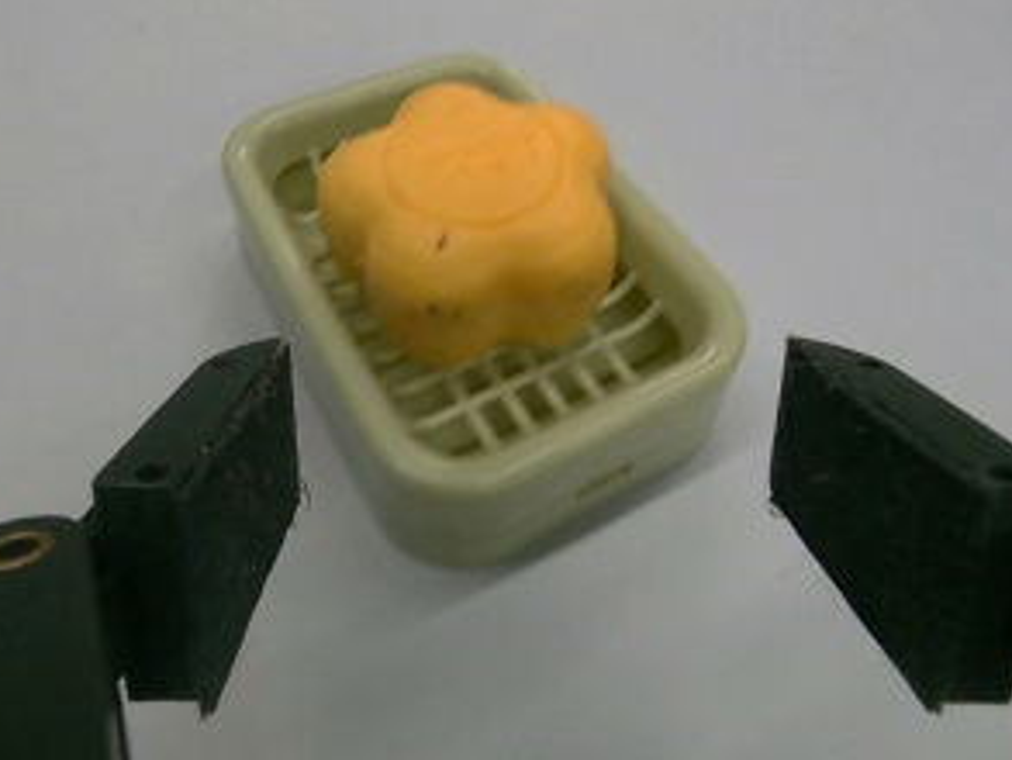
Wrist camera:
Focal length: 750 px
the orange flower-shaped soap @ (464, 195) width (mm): 58
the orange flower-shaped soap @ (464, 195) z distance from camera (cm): 14.4
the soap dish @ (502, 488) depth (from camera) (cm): 13.4
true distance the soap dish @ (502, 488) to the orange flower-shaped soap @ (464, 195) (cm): 5.6
